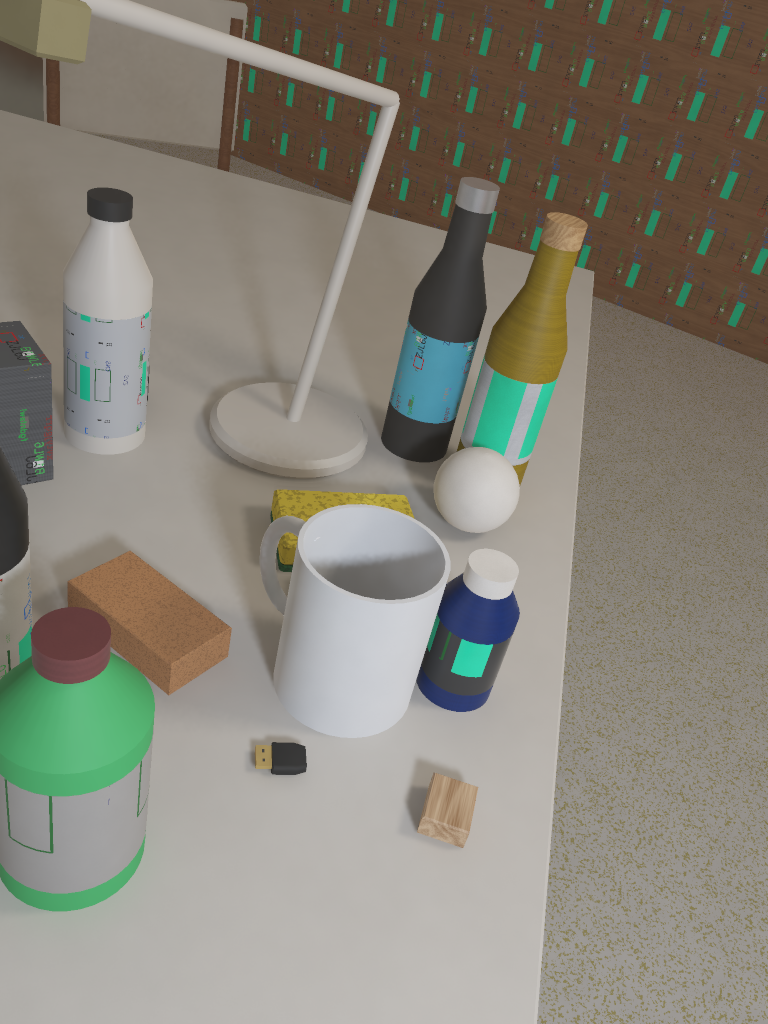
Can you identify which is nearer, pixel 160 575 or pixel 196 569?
pixel 160 575

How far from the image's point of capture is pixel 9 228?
1.012 meters

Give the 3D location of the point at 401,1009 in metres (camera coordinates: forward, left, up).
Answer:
(0.410, -0.008, -0.224)

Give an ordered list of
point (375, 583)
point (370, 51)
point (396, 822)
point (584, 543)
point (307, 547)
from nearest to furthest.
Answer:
point (396, 822)
point (307, 547)
point (375, 583)
point (584, 543)
point (370, 51)

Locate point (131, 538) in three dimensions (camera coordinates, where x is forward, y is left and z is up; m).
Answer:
(0.632, 0.176, -0.018)

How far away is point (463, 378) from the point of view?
29.61 inches

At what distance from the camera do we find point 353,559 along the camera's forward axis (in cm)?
55.5

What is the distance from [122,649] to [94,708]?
181mm

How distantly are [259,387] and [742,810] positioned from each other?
1.197 metres

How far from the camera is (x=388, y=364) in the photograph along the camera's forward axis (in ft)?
3.040

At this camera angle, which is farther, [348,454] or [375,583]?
[348,454]

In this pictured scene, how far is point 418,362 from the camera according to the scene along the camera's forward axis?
736 millimetres

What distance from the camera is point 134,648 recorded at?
53.0cm

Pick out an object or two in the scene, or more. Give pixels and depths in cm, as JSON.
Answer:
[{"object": "bottle", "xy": [471, 633], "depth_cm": 52.4}, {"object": "plug", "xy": [281, 758], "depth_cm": 49.8}]

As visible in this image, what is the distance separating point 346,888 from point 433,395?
414 mm

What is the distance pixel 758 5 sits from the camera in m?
2.774

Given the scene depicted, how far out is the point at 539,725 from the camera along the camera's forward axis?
56.6cm

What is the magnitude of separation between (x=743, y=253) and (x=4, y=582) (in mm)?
3155
